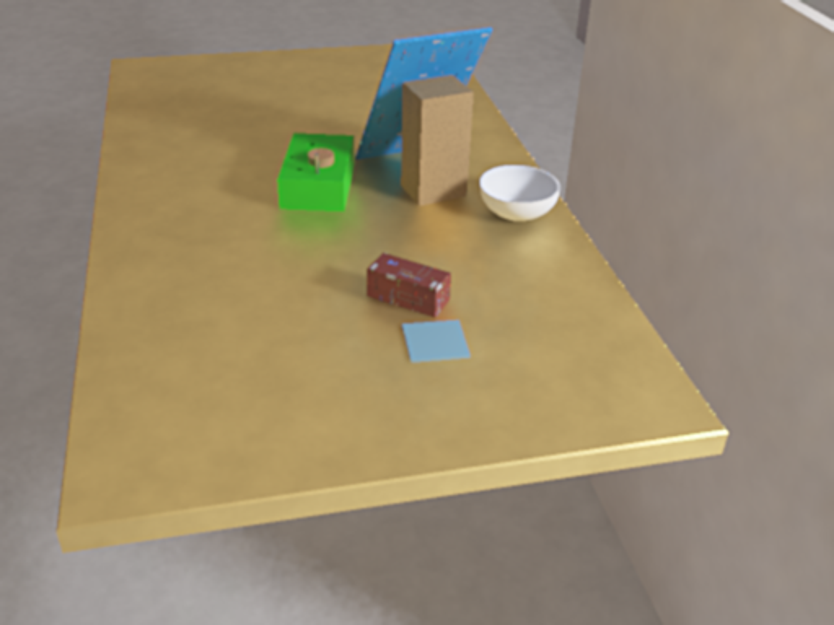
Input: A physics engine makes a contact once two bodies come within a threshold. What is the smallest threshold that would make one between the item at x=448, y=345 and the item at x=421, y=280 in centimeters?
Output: 1.0
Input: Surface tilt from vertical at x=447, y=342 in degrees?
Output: 90
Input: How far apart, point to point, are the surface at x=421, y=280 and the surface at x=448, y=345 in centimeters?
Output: 7.9
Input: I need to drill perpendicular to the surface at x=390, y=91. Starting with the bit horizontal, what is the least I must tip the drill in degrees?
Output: 32
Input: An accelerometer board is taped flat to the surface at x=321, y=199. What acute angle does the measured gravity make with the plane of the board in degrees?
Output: 0
